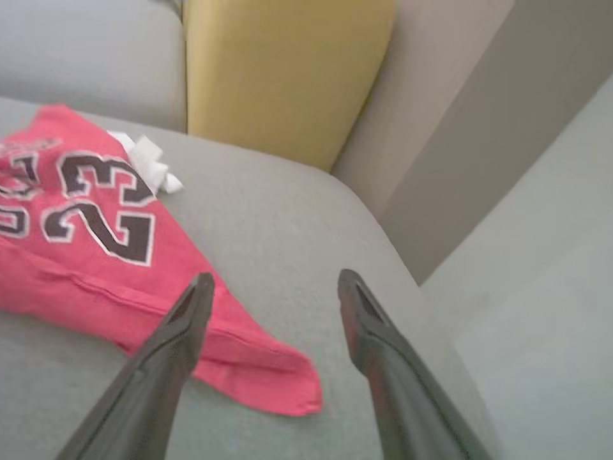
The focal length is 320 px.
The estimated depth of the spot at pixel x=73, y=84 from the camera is 51.2 cm.
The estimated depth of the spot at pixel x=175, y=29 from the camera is 106.3 cm.
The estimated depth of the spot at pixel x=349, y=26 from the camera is 53.9 cm.
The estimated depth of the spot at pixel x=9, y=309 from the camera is 16.7 cm.
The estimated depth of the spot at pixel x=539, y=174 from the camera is 61.5 cm.
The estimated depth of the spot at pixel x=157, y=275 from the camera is 22.2 cm.
